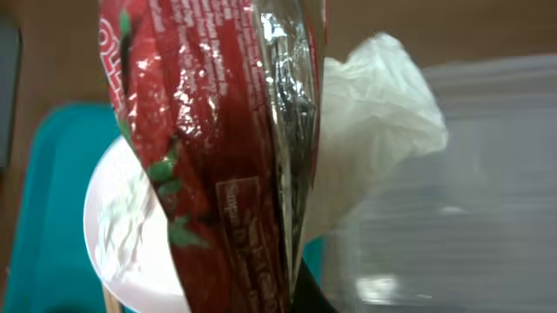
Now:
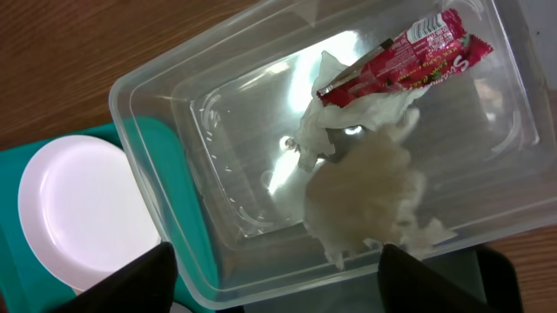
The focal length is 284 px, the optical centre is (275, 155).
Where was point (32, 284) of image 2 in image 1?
[52, 274]
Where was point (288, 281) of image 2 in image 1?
out of view
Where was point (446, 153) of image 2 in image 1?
out of view
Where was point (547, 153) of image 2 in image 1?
out of view
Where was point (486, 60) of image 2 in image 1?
out of view
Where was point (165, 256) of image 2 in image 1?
on the gripper
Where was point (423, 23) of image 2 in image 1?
out of view
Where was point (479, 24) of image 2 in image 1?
out of view
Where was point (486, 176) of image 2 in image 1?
out of view
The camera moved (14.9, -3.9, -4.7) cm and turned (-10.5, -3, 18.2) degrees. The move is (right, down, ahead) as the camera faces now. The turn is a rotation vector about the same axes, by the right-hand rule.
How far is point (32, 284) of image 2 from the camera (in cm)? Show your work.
In image 1: (52, 274)
Lens distortion: small
Without the rotation = (52, 274) rotated by (10.5, 3, -18.2) degrees = (125, 268)
Parallax in x = 125 − 32 = 93 px
Pixels from centre = 125 − 275 = -150 px
Depth = (focal length × move right − pixels from centre × move ahead) ÷ parallax = (284 × 14.9 − (-150) × (-4.7)) ÷ 93 = (4231.6 − 705) ÷ 93 = 3526.6 ÷ 93 = 37.9 cm
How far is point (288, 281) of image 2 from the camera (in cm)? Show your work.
In image 1: out of view, so can't triangulate
Depth by eye ≈ 20.3 cm
